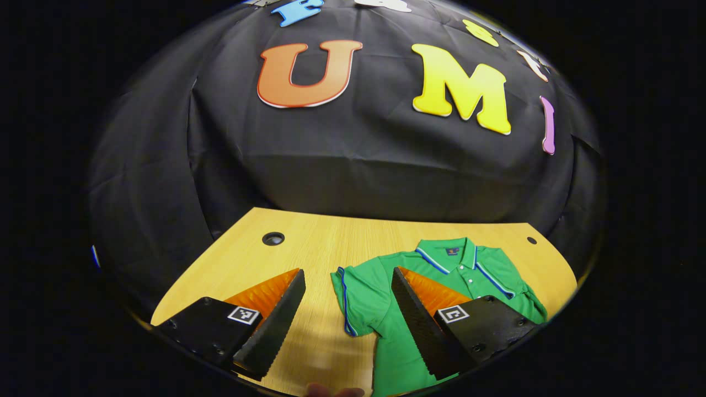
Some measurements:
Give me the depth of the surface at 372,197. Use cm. 46.5 cm.
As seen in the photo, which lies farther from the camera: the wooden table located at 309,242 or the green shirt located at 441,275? The wooden table.
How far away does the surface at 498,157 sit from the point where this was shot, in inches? 14.7 in.
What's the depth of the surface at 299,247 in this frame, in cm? 33.9 cm.
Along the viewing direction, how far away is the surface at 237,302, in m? 0.076 m.
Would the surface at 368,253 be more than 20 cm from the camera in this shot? Yes.
